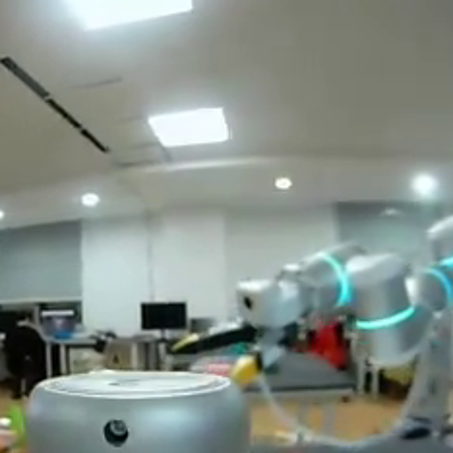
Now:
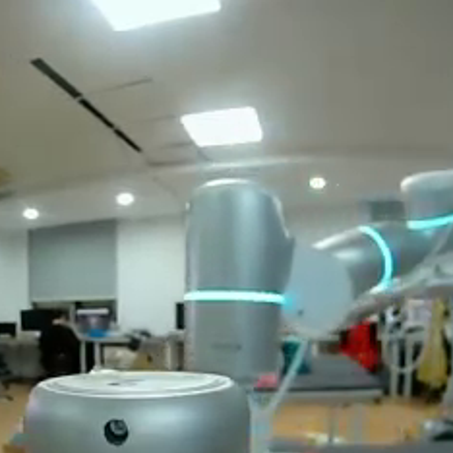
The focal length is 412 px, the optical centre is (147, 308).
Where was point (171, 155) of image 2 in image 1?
[137, 156]
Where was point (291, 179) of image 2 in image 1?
[257, 179]
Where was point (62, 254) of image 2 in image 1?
[27, 255]
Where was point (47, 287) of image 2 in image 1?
[12, 289]
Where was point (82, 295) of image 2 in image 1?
[47, 296]
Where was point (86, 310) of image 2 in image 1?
[50, 312]
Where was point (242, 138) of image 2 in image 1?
[209, 139]
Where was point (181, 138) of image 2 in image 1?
[147, 139]
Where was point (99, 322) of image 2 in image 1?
[64, 323]
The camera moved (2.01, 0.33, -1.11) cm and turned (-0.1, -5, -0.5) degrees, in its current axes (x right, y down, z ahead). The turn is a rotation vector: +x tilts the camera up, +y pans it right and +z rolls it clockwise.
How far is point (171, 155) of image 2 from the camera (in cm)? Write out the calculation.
In image 1: (137, 156)
Lens distortion: too large to triangulate
Depth ≈ 386.2 cm
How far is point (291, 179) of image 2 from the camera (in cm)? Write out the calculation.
In image 1: (257, 179)
Lens distortion: too large to triangulate
Depth ≈ 416.1 cm
